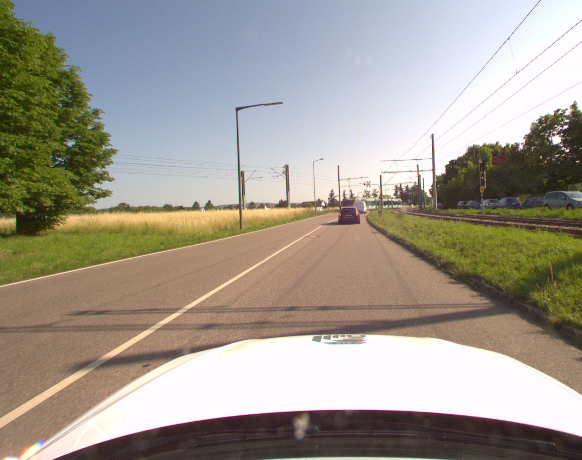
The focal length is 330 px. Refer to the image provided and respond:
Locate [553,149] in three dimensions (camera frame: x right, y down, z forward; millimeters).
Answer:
(38645, -11522, 43178)

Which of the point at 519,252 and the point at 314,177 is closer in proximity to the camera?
the point at 519,252

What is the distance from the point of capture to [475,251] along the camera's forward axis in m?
7.20

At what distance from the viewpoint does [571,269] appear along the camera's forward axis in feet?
14.6

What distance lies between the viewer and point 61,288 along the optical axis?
7479mm

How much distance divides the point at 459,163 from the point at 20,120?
67.2m

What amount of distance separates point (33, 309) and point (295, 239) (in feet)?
34.8

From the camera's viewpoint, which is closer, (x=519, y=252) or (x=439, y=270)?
(x=519, y=252)

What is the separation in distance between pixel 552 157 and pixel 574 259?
2066 inches

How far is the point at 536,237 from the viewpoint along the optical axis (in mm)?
6469

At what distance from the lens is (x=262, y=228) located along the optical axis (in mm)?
25303

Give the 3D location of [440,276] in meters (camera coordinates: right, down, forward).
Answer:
(3.17, 0.97, 6.61)

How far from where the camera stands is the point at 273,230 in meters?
22.5

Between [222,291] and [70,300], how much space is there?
100 inches

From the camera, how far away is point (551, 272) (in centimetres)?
464

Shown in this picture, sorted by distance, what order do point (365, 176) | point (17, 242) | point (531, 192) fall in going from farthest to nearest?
point (365, 176), point (531, 192), point (17, 242)

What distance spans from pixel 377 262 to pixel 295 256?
264cm

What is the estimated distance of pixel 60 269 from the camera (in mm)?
9862

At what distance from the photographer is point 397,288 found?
594cm

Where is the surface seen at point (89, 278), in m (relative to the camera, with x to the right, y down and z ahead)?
(-4.58, 1.07, 8.48)

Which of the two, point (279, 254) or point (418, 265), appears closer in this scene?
point (418, 265)

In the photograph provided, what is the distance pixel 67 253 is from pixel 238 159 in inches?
500

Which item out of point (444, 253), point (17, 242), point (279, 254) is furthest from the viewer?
point (17, 242)
